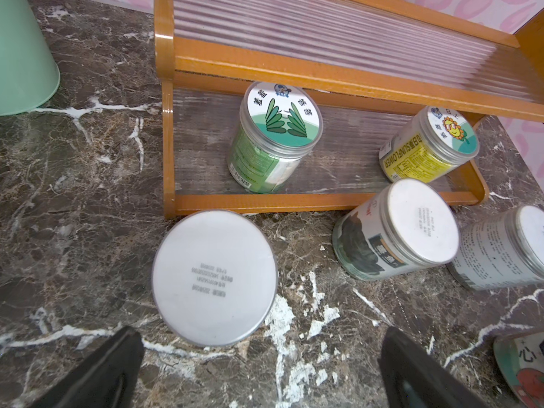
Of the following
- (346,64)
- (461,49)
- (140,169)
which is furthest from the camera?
(461,49)

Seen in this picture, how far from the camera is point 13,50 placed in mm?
213

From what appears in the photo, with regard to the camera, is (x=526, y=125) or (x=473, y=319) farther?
(x=526, y=125)

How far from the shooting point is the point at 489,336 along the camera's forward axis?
35.4 centimetres

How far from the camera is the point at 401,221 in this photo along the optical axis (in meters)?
0.24

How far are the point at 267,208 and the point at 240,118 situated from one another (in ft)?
0.33

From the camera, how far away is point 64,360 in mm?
194

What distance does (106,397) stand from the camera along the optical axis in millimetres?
72

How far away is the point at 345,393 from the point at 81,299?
10.50 inches

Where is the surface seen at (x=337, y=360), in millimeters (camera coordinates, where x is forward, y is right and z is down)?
(270, 68, 154)

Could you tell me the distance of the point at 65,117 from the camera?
26.8cm

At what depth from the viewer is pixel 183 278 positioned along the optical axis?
0.518 feet

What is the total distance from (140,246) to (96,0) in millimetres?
369

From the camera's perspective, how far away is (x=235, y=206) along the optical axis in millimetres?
275

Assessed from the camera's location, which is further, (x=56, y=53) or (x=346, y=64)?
(x=56, y=53)

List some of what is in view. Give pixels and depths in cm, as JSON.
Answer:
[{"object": "sunflower jar", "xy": [431, 146], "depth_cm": 31.8}, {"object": "leaf jar", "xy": [277, 130], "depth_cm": 22.7}]

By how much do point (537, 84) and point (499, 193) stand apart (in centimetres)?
22.4

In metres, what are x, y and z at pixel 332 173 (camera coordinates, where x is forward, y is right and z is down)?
(0.366, 0.087, -0.042)
